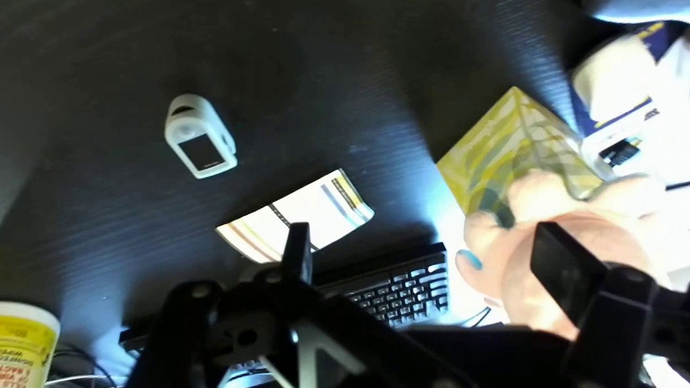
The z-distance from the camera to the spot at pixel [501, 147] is 0.360 m.
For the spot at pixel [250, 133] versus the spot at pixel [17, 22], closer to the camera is the spot at pixel [17, 22].
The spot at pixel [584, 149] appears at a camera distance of 0.343 m.
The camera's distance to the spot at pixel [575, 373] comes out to 0.072 m.
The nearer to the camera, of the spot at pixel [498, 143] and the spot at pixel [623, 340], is the spot at pixel [623, 340].
